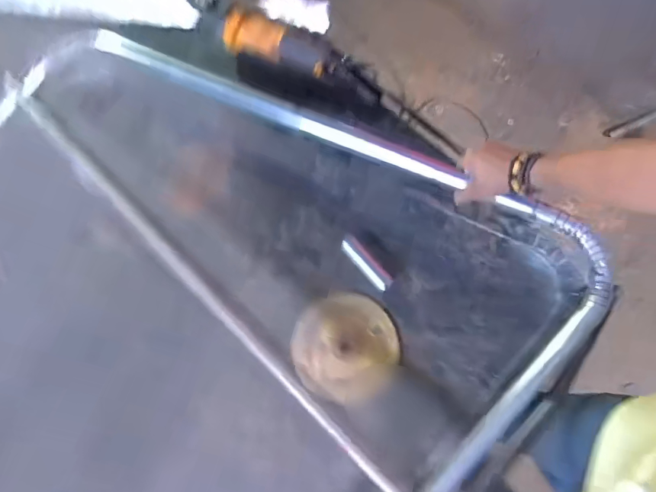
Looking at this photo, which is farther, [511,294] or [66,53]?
[66,53]

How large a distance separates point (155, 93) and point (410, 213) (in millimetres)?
556

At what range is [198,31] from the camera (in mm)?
886

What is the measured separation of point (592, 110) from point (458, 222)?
3.521 ft

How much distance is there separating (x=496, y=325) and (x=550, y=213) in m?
0.21

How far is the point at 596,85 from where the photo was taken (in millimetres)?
1518

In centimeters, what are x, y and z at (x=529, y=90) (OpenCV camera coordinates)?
(70.8, -54.4, 152.6)

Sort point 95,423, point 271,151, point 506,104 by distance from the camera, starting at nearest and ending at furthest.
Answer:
1. point 95,423
2. point 271,151
3. point 506,104

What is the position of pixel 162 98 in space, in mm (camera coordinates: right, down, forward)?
(-324, -290, 923)

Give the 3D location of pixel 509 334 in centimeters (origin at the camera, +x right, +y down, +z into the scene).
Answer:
(31.3, 15.2, 73.7)

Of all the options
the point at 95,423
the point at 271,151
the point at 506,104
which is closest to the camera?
the point at 95,423

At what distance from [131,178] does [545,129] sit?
51.59 inches

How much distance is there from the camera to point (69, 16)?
0.95 m

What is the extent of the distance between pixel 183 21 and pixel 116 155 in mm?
294

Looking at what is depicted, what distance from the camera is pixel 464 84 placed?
1.54m

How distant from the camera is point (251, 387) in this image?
74.8 centimetres

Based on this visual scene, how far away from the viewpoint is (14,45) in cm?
100.0

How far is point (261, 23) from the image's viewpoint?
0.85 m

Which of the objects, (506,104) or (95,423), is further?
(506,104)

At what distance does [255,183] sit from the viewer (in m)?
0.83

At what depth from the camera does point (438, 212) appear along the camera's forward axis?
79.6cm

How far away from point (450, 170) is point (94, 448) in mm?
717

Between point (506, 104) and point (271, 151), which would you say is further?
point (506, 104)
